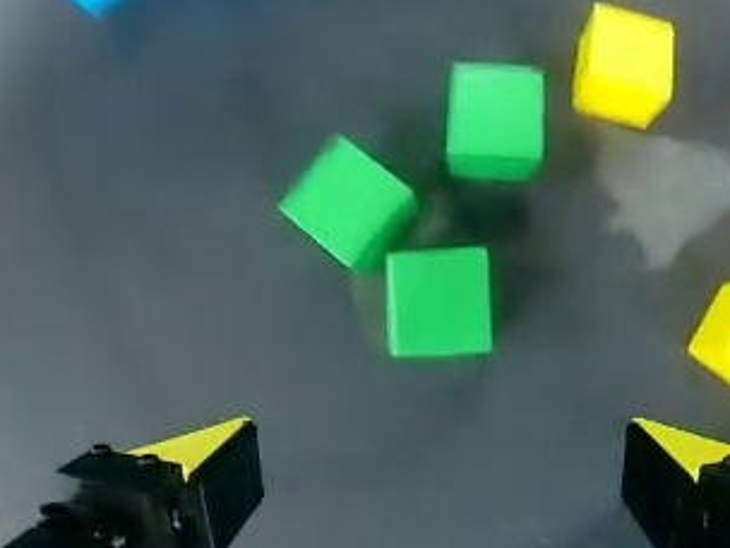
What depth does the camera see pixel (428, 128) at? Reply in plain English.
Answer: The camera is separated from pixel (428, 128) by 17 cm.
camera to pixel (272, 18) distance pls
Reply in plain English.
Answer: Relative to the camera, pixel (272, 18) sits at a depth of 19 cm.
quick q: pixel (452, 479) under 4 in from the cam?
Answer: No
